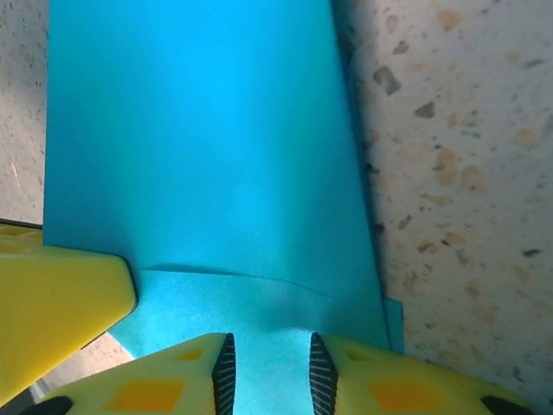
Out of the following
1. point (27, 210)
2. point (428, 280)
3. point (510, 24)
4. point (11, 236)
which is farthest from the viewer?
point (27, 210)

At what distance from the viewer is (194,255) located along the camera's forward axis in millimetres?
103

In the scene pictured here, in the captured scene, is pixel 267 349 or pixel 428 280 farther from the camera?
pixel 267 349

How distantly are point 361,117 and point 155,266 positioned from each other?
7.1 cm

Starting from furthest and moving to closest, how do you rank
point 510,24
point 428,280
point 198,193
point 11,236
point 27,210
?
point 27,210
point 11,236
point 198,193
point 428,280
point 510,24

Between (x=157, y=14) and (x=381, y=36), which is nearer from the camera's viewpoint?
(x=381, y=36)

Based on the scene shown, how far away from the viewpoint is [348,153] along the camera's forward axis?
0.070m

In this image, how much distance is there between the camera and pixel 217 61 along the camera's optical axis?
82mm

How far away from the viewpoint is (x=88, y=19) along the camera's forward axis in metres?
0.103

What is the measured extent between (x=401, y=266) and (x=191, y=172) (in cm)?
5.0

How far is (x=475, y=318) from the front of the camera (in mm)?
66

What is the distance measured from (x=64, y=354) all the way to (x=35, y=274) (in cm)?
2.0

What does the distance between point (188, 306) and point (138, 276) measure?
0.061ft

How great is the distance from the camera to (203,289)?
105mm

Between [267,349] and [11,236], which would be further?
[11,236]

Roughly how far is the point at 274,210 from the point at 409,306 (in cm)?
3.1

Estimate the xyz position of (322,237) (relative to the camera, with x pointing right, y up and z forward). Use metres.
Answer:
(0.009, -0.006, 0.079)

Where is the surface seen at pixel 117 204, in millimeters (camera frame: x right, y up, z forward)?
(-44, 1, 114)

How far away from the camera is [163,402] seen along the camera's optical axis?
0.063 m

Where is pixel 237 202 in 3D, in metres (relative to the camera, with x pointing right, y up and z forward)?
(-0.008, 0.001, 0.090)

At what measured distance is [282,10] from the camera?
0.070 metres

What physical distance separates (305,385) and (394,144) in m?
0.060

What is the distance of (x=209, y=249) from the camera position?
0.100m
